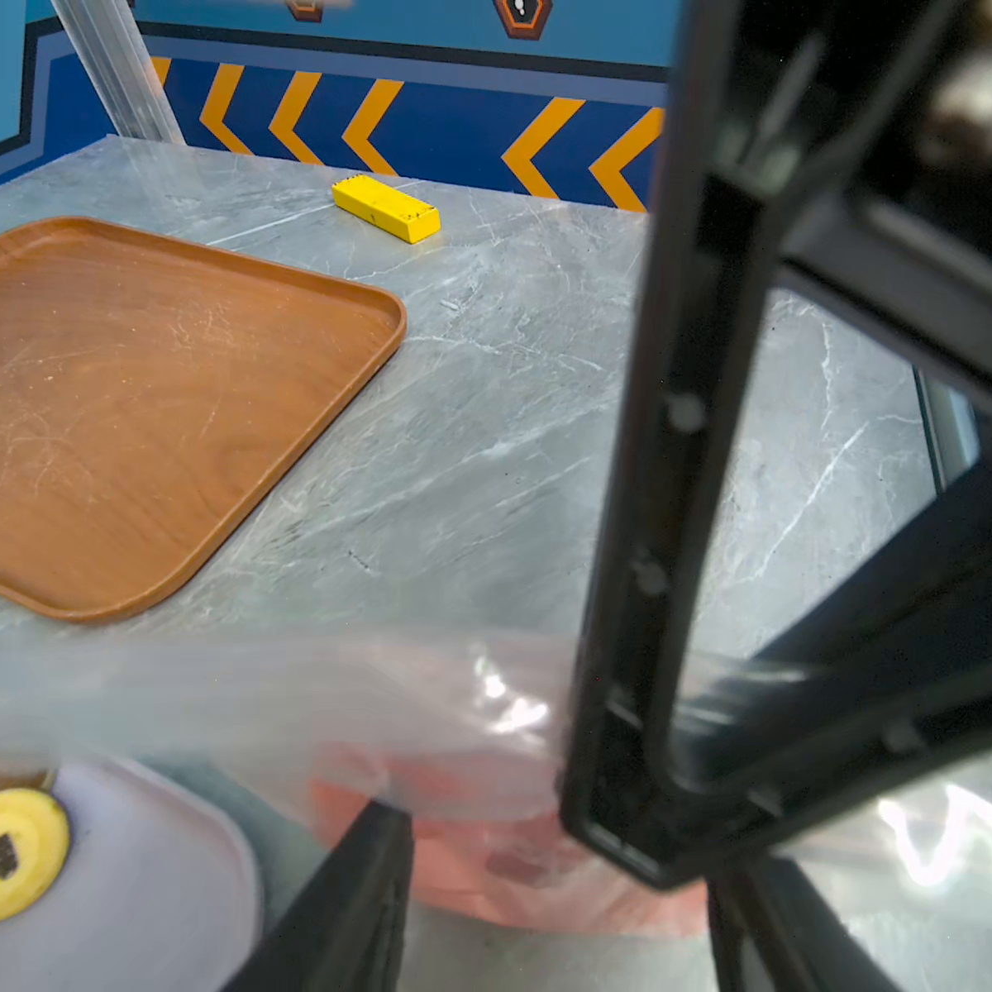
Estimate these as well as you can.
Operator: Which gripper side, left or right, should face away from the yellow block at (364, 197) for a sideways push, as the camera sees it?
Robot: right
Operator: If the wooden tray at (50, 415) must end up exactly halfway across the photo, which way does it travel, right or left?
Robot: right
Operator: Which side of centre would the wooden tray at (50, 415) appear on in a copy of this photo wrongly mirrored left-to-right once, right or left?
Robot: right
